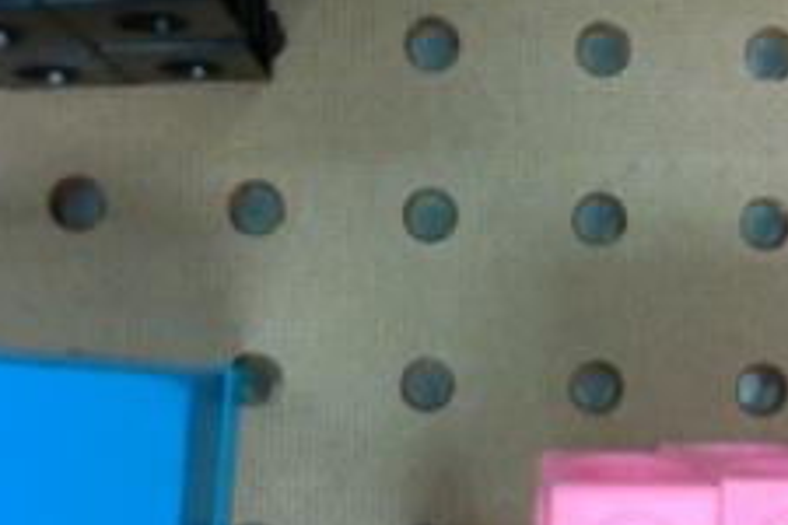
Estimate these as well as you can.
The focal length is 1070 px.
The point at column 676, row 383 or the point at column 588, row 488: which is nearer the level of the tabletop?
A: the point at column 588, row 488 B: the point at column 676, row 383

B

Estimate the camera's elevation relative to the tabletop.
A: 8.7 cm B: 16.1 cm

B

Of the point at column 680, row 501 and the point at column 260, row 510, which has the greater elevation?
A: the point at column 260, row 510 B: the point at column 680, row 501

B

